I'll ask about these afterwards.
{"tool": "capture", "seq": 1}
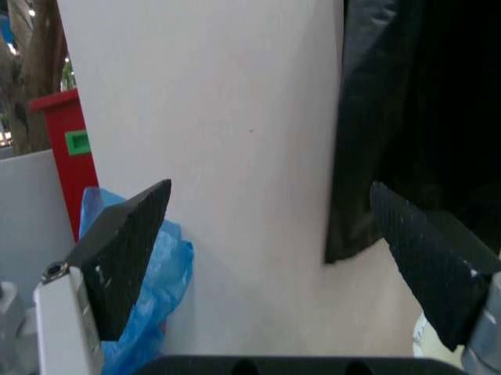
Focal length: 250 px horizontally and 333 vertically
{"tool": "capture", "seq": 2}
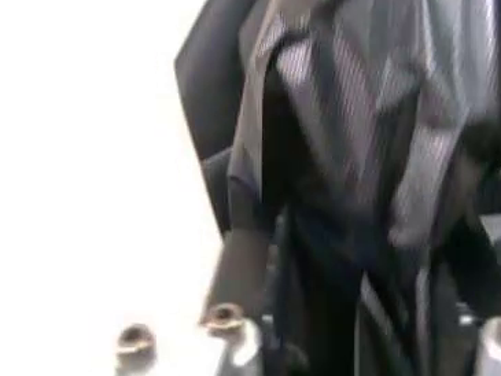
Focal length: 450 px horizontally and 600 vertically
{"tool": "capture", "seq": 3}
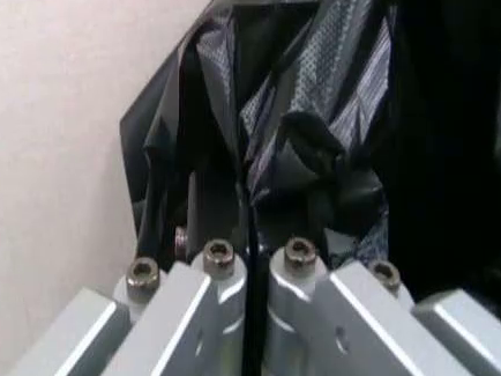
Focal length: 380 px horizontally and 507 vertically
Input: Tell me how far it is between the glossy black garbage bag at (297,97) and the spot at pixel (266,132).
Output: Approximately 0.012 m
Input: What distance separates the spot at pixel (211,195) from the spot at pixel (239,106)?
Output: Approximately 0.022 m
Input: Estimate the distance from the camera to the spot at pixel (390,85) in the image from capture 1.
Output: Approximately 0.391 m
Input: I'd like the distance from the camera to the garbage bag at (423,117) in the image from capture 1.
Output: Approximately 0.414 m
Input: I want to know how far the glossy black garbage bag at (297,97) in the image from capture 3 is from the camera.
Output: Approximately 0.110 m
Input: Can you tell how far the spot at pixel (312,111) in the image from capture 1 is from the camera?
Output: Approximately 0.433 m
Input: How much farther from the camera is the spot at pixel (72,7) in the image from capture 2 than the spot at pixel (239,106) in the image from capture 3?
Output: 0.092 m
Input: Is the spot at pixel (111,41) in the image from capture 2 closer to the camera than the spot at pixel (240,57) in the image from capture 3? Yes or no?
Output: No
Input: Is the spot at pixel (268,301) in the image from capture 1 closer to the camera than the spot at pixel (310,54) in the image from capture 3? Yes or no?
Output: No
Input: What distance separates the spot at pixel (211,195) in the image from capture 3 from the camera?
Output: Approximately 0.113 m
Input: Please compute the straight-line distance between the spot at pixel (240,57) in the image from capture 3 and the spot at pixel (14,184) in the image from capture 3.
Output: Approximately 0.162 m
